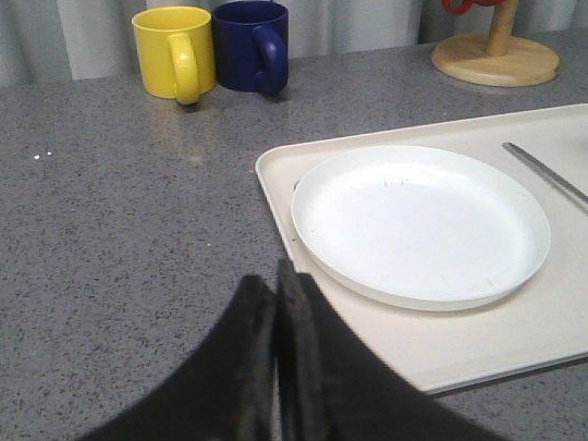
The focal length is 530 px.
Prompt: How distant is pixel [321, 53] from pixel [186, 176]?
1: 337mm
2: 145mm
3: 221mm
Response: 1

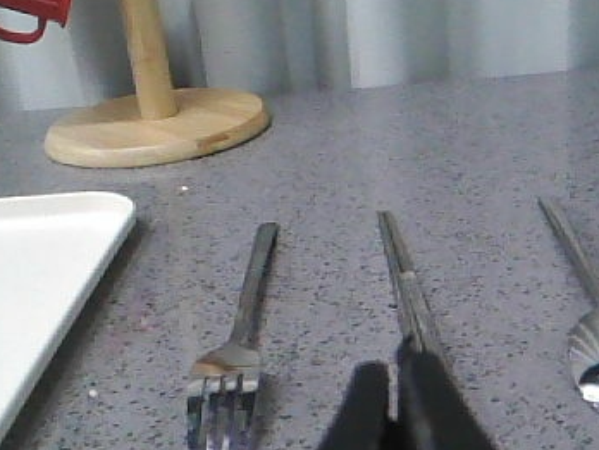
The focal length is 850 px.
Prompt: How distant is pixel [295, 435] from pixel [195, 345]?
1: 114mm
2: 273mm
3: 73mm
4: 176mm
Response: 3

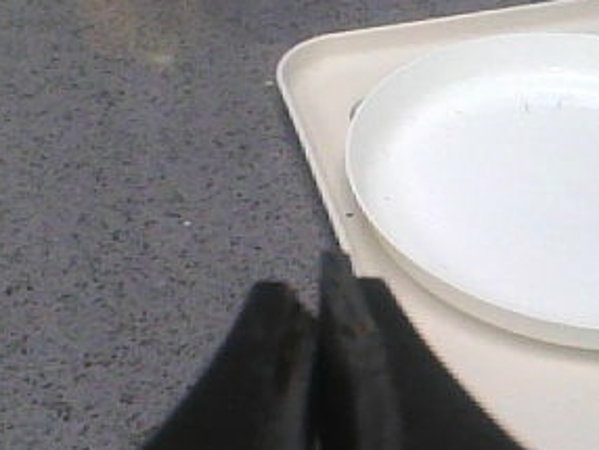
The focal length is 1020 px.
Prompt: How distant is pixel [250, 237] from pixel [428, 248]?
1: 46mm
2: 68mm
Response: 2

